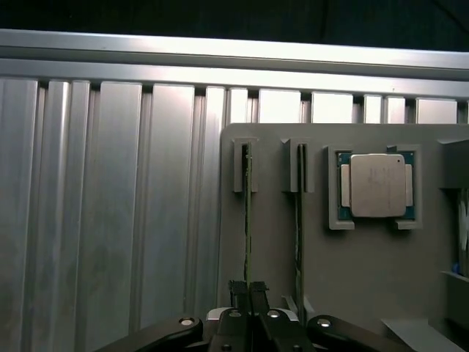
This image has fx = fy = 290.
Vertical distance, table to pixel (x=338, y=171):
1.8cm
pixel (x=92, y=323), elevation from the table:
0.0cm
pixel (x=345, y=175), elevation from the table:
2.0cm
